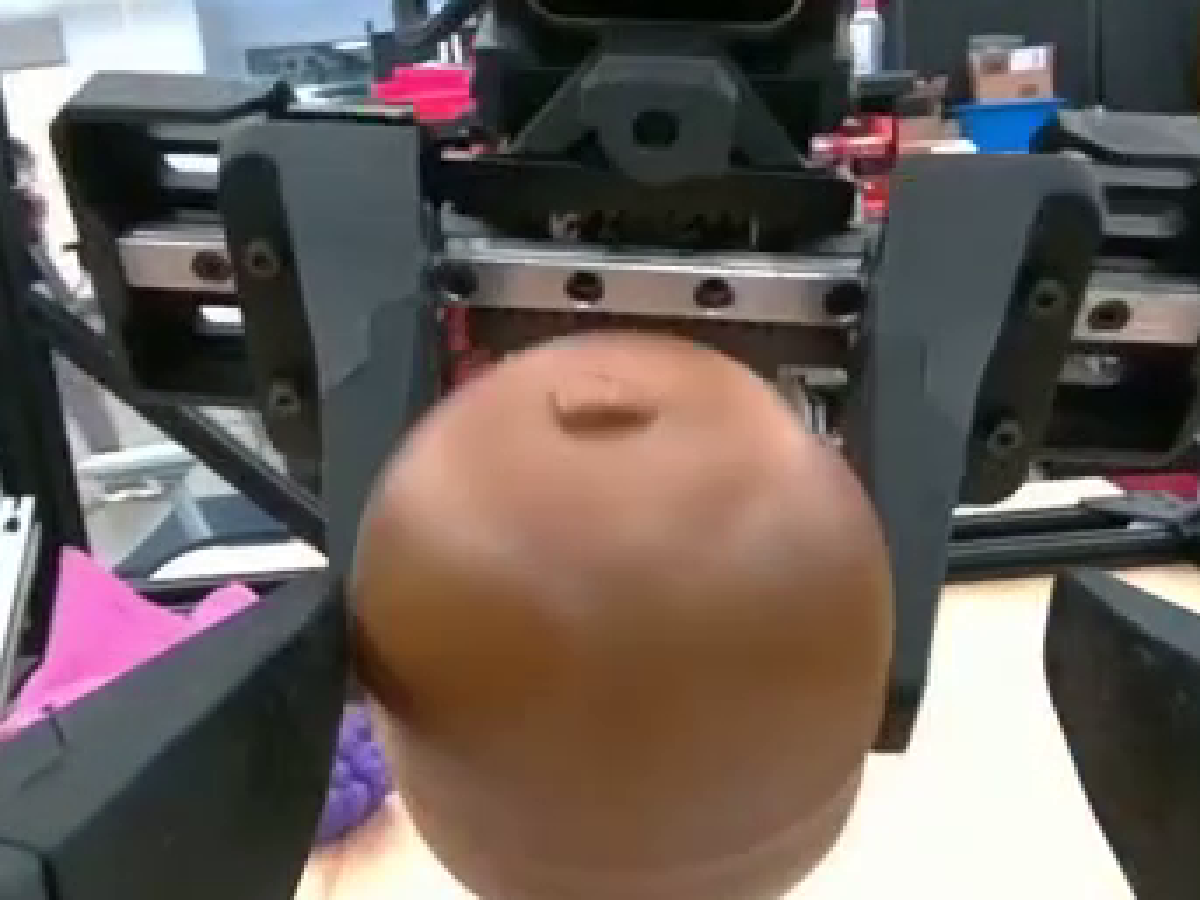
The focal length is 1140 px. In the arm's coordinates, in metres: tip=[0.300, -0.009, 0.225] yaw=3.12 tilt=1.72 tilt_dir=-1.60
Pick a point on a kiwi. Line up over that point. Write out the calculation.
Kiwi: at (613, 653)
Going straight down, the gripper lands at: (693, 620)
Gap right in the image ≈ -0.008 m
Gap up in the image ≈ -0.018 m
Image right, in the arm's axes = (cos(yaw), sin(yaw)) = (cos(3.12), sin(3.12)) = (-1.000, 0.022)
Image up, in the arm's axes = (-sin(yaw), cos(yaw)) = (-0.022, -1.000)
Move = gap right * image right + gap up * image up = -0.008 * (-1.000, 0.022) + (-0.018) * (-0.022, -1.000) = (0.008, 0.018) m
Target = tip + move = (0.300, -0.009) + (0.008, 0.018) = (0.308, 0.009) m
Length of the move = sqrt(0.008^2 + 0.018^2) = 0.01970 m
Lined up before the move (within 0.02 m)? 0.01970 < 0.02, so yes
